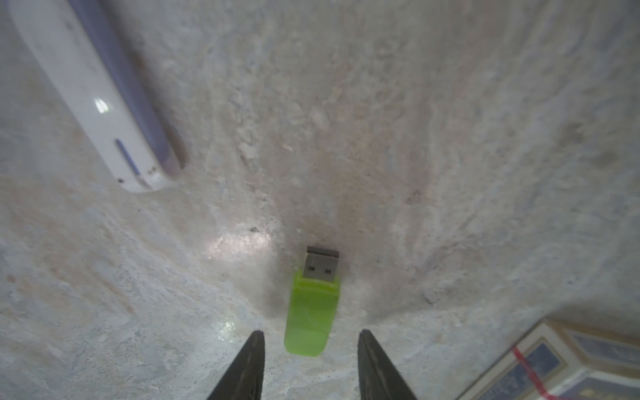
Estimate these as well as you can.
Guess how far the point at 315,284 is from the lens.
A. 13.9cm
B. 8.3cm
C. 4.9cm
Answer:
B.
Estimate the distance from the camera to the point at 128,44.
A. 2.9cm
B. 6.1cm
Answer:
B.
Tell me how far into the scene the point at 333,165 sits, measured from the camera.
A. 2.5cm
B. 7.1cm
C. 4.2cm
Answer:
B.
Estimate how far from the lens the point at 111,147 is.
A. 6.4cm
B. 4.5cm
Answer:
A.
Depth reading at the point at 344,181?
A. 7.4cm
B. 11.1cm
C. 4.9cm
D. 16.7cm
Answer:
A.
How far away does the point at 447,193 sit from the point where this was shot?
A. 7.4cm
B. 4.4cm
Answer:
A.
